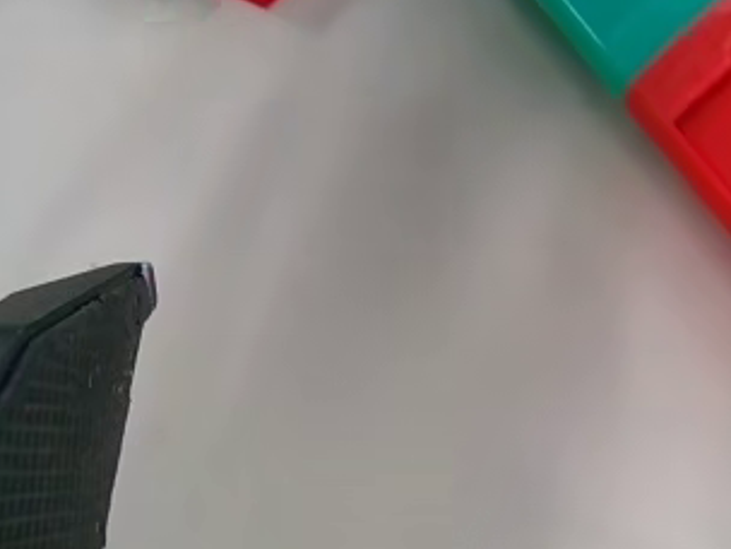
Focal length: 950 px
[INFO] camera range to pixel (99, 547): 8.8 centimetres
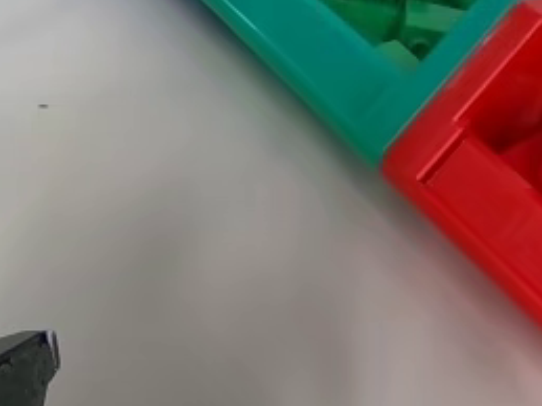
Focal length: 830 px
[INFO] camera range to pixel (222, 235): 26.7 centimetres
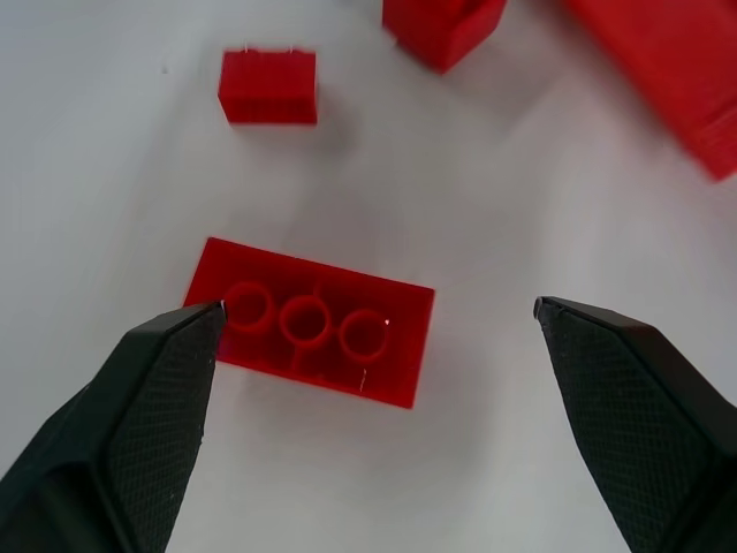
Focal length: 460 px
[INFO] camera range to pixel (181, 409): 7.6 centimetres
